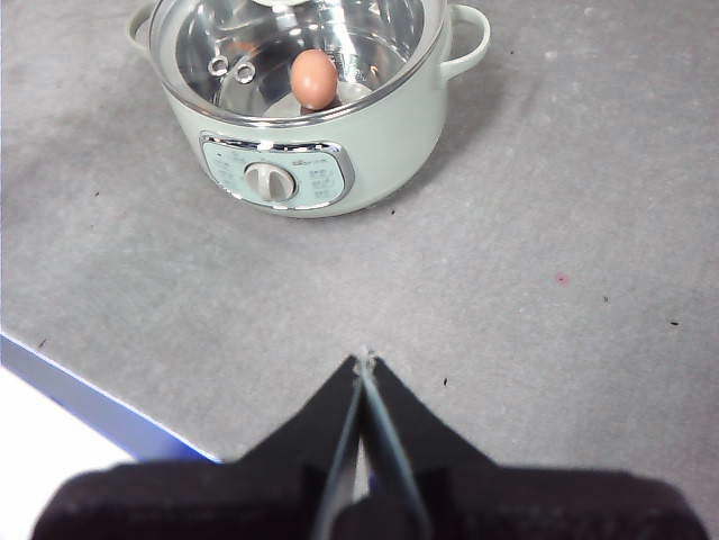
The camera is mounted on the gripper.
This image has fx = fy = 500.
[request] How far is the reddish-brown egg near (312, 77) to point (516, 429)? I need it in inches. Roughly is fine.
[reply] The distance is about 13 inches.
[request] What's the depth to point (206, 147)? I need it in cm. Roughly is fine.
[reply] The depth is 39 centimetres.
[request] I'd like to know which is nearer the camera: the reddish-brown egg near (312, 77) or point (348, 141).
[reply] Point (348, 141), I think.
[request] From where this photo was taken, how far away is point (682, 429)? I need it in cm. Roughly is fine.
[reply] Looks like 36 centimetres.
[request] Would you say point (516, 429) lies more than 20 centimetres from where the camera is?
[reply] yes
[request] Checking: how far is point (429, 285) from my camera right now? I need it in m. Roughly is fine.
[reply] That's 0.43 metres.
